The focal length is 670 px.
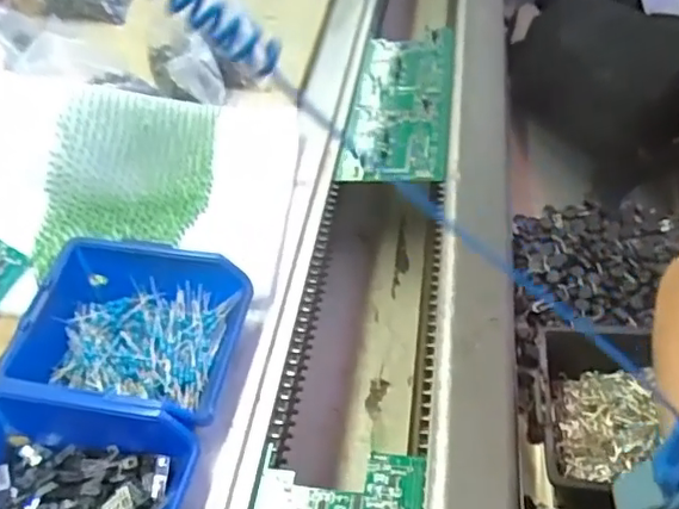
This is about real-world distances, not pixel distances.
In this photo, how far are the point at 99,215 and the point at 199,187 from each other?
8.7 cm

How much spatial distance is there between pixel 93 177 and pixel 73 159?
22 millimetres

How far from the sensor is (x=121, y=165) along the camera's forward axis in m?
0.559

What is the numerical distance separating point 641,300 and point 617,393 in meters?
0.094

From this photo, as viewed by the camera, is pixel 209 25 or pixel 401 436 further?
pixel 401 436

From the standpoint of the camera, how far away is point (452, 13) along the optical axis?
1174mm

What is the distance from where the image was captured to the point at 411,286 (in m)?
0.610

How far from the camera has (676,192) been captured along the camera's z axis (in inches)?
22.95

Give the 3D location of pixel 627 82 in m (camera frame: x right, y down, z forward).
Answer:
(0.255, -0.152, 0.603)

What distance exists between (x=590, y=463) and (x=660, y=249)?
0.632ft

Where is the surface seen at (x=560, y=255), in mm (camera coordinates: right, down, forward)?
(171, 1, 523)

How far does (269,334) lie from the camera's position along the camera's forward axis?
0.457 meters

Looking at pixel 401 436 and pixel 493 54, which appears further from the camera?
pixel 493 54

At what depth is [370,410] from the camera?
53.2 cm

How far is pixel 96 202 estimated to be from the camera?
0.561 metres

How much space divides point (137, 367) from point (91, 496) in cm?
8.2

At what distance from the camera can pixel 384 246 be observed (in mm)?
680

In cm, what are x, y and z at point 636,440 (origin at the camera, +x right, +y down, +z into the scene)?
(17.5, 11.0, 39.7)

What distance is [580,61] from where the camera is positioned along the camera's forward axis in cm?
59.5

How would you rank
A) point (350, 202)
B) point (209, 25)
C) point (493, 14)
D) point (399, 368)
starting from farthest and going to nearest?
point (493, 14) → point (350, 202) → point (399, 368) → point (209, 25)

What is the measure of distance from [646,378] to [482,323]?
0.106 m

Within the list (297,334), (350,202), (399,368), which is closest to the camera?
(297,334)

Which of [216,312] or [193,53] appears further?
[193,53]
